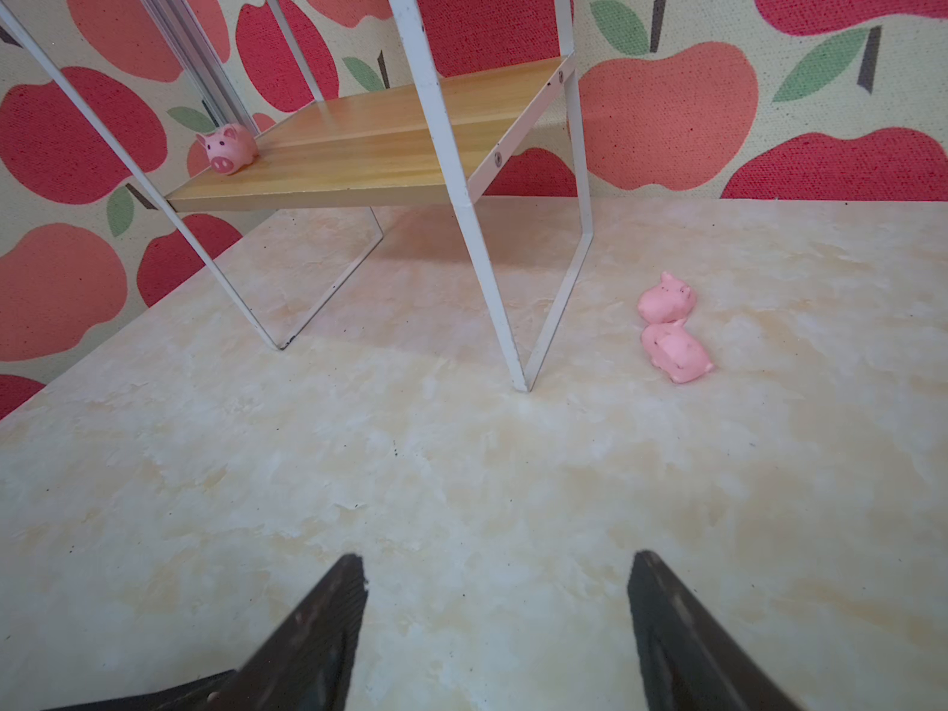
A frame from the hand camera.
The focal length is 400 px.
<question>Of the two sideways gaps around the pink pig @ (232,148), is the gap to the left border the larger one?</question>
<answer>no</answer>
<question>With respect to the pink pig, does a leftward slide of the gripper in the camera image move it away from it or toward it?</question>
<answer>toward it</answer>
